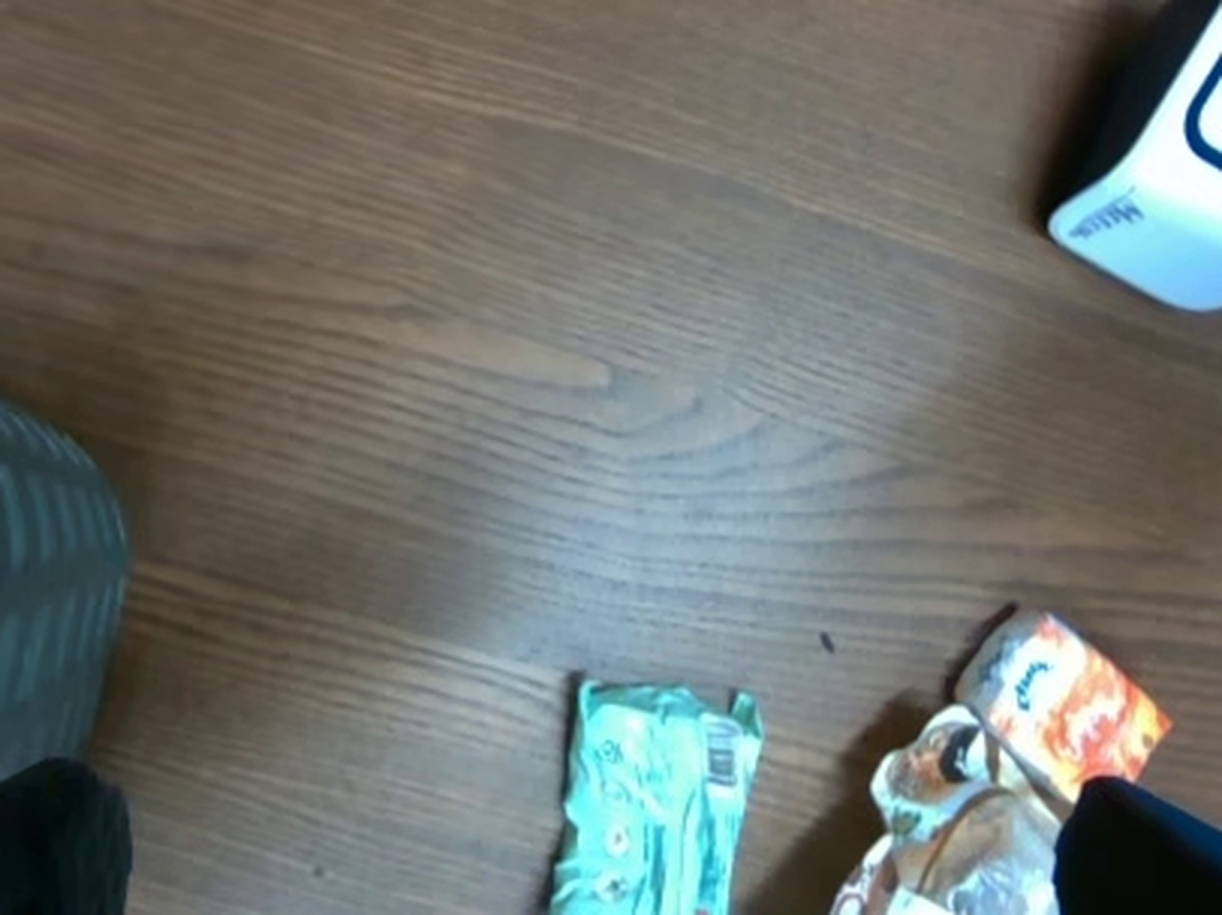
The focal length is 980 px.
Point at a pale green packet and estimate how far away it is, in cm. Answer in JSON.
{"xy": [660, 747], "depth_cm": 36.9}
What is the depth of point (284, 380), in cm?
37.6
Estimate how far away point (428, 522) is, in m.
0.38
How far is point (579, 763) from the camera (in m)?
0.37
